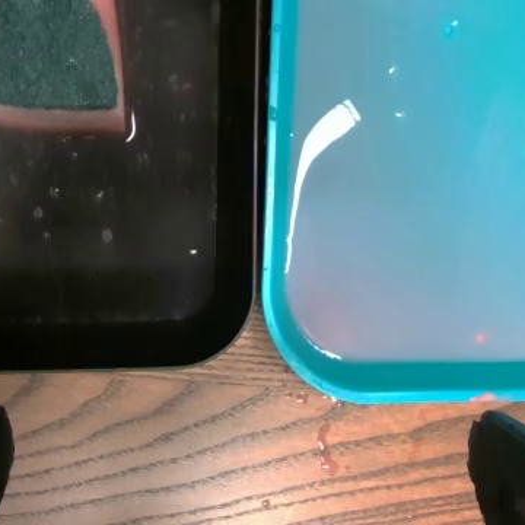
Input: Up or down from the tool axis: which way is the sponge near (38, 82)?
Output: Up.
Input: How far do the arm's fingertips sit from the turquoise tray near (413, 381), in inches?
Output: 5 in.
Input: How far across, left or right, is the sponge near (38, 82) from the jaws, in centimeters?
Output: Left by 6 cm.
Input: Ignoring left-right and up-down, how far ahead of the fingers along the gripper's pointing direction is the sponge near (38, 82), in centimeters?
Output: 9 cm.
